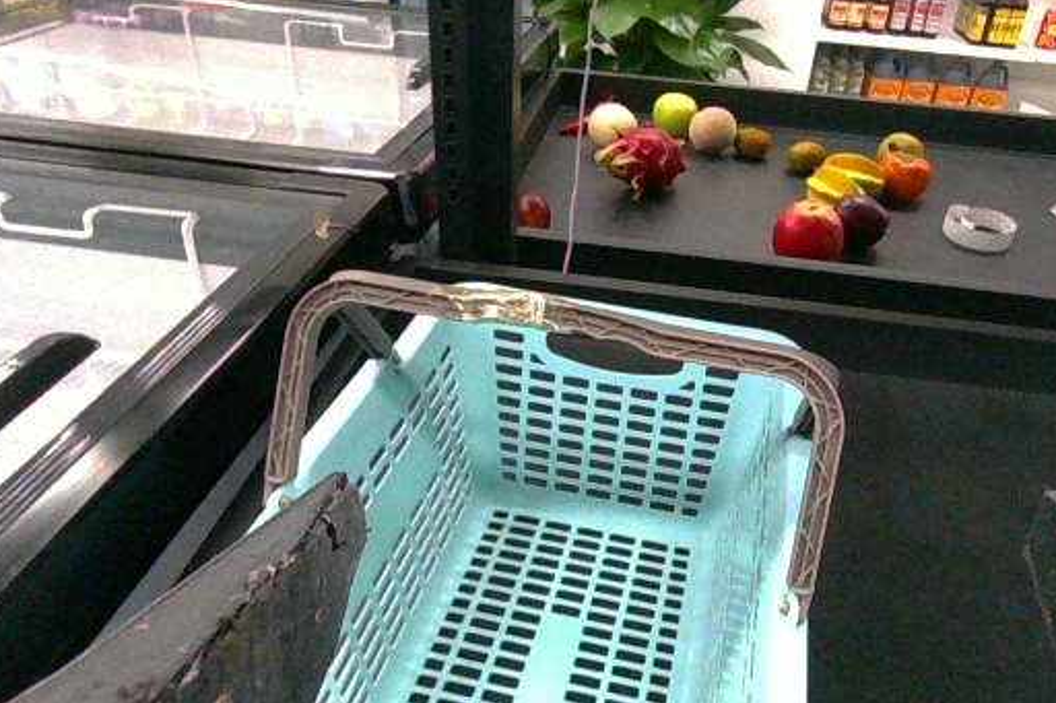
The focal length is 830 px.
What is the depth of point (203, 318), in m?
0.65
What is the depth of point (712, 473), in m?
0.67
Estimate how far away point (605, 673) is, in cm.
58.6
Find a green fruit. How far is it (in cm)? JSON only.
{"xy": [675, 110], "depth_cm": 148.9}
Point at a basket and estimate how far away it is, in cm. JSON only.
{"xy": [568, 660], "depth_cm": 59.1}
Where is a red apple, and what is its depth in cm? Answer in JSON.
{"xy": [807, 229], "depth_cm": 111.1}
